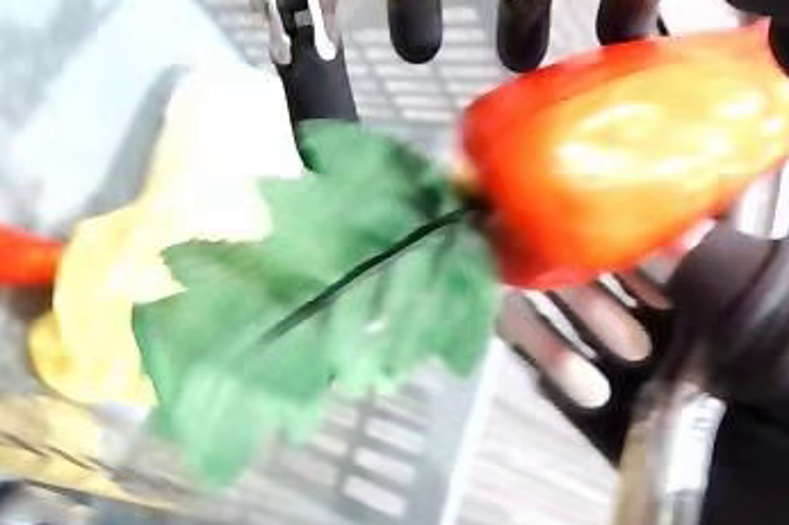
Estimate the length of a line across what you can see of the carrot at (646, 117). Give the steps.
True size ≈ 4.4 cm
Edges: (622, 44), (684, 230)
Size in the image = √((684 − 622)² + (230 − 44)²) = 196 px
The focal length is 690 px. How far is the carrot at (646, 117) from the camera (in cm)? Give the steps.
Distance = focal length × true size ÷ size in the image = 690 × 4.4 ÷ 196 = 15.5 cm
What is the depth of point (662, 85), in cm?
14.8
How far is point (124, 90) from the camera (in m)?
0.336
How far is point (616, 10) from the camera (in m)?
0.172
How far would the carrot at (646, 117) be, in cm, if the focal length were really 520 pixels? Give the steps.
Distance = focal length × true size ÷ size in the image = 520 × 4.4 ÷ 196 = 11.7 cm
